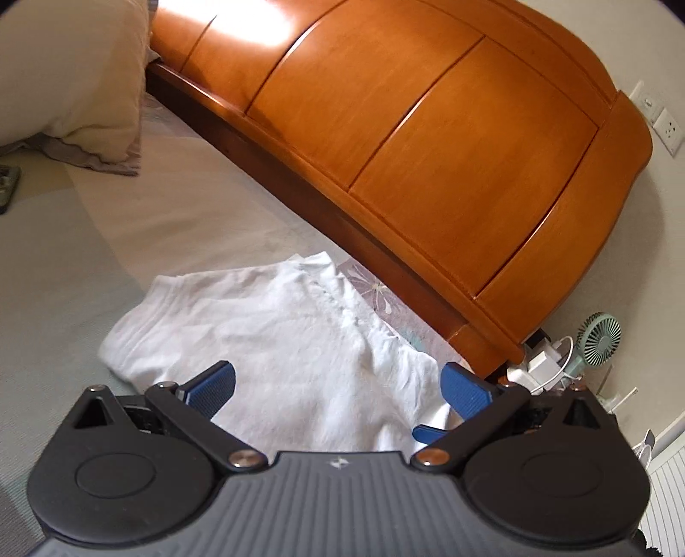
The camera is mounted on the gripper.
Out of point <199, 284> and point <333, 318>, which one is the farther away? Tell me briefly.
Point <333, 318> is farther.
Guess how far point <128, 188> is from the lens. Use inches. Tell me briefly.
It's roughly 12.0 inches from the lens.
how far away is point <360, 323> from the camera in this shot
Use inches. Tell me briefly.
Roughly 12.8 inches from the viewpoint.
